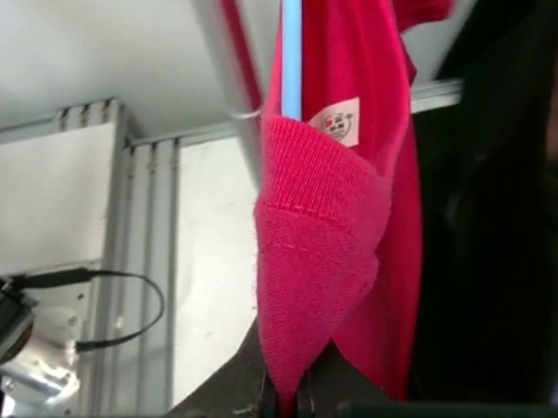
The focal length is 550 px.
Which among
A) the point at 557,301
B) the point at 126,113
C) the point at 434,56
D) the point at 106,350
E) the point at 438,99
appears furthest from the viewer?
the point at 126,113

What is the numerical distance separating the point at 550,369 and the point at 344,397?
136 mm

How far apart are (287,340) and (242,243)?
1.571 ft

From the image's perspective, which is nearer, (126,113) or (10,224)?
(10,224)

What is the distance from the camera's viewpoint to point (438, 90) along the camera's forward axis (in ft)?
2.084

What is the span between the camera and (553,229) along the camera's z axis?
194mm

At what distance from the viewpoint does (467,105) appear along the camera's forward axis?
1.781 ft

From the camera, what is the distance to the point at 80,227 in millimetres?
629

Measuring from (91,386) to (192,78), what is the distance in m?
0.402

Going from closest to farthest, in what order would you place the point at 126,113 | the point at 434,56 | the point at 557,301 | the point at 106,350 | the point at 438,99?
the point at 557,301 → the point at 106,350 → the point at 438,99 → the point at 434,56 → the point at 126,113

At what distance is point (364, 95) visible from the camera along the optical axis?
0.145 metres

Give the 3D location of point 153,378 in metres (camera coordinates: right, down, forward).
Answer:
(-0.121, 0.163, 0.523)

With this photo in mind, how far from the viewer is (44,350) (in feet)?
1.640

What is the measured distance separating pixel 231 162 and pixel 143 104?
198mm

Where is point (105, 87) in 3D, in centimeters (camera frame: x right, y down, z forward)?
(-22.7, -15.9, 73.3)

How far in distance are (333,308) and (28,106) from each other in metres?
0.752

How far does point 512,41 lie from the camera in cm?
45.3

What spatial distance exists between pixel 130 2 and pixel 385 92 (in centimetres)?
56.9

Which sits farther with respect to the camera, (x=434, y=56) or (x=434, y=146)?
(x=434, y=56)

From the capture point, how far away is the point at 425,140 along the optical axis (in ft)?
1.865

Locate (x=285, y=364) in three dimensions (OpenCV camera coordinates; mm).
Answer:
(1, 28, 98)

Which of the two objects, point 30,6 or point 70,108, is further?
point 70,108

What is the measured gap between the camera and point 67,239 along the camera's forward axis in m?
0.623
